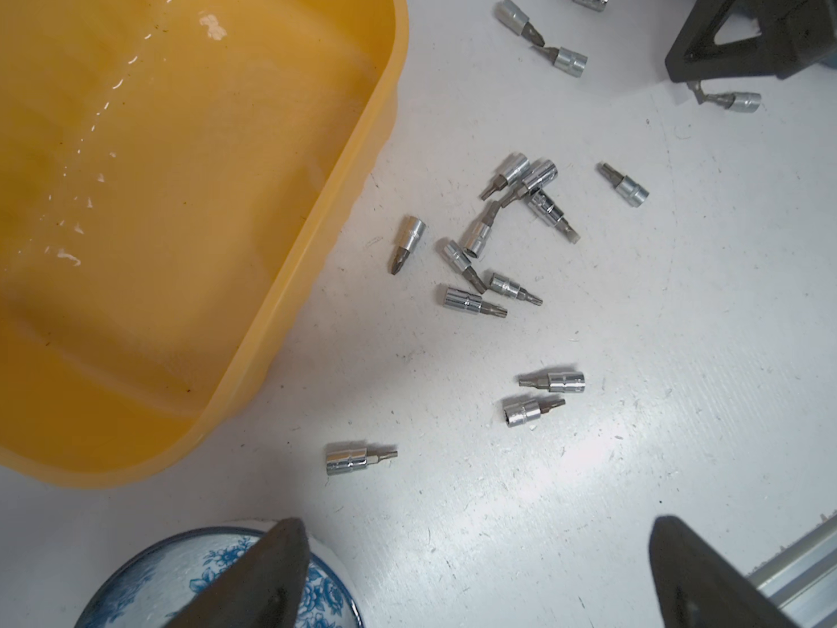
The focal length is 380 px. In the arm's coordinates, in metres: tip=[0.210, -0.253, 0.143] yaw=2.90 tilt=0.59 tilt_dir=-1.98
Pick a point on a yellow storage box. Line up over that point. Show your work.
Yellow storage box: at (116, 210)
Spot straight below the gripper: (419, 416)
Offset right in the picture ~ -0.168 m
Offset up in the picture ~ 0.108 m
Picture right, in the arm's axes = (cos(yaw), sin(yaw)) = (cos(2.90), sin(2.90)) = (-0.971, 0.239)
Picture up, in the arm's axes = (-sin(yaw), cos(yaw)) = (-0.239, -0.971)
Move = offset right * picture right + offset up * picture up = -0.168 * (-0.971, 0.239) + 0.108 * (-0.239, -0.971) = (0.137, -0.145) m
New position = tip + move = (0.210, -0.253) + (0.137, -0.145) = (0.347, -0.398) m
Length of the move = sqrt(0.137**2 + (-0.145)**2) = 0.199 m
Lined up to begin with (within 0.02 m)? 0.199 >= 0.02, so no
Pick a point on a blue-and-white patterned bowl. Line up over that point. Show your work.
Blue-and-white patterned bowl: at (164, 583)
Spot straight below the gripper: (419, 416)
Offset right in the picture ~ -0.115 m
Offset up in the picture ~ -0.059 m
Picture right, in the arm's axes = (cos(yaw), sin(yaw)) = (cos(2.90), sin(2.90)) = (-0.971, 0.239)
Picture up, in the arm's axes = (-sin(yaw), cos(yaw)) = (-0.239, -0.971)
Move = offset right * picture right + offset up * picture up = -0.115 * (-0.971, 0.239) + (-0.059) * (-0.239, -0.971) = (0.126, 0.030) m
New position = tip + move = (0.210, -0.253) + (0.126, 0.030) = (0.336, -0.223) m
Length of the move = sqrt(0.126**2 + 0.030**2) = 0.130 m
Lined up to begin with (within 0.02 m)? 0.130 >= 0.02, so no
